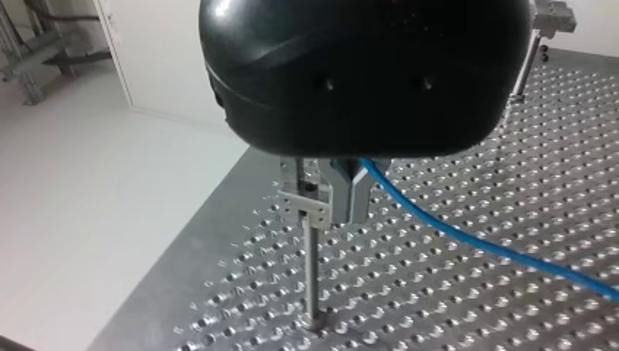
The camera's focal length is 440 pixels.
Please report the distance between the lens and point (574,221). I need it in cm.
37.6 cm
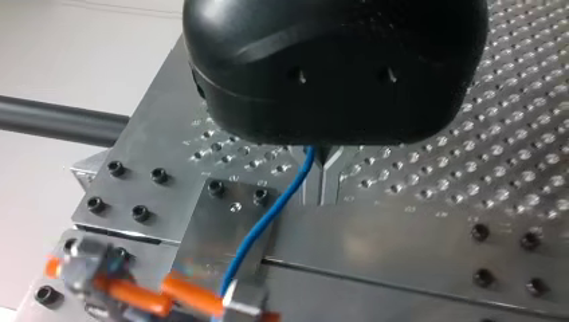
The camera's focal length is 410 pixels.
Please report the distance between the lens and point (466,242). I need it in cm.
25.8 cm
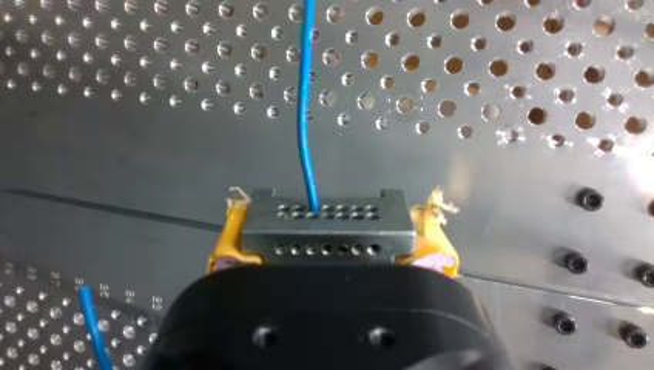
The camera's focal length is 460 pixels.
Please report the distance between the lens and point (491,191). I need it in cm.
22.6 cm
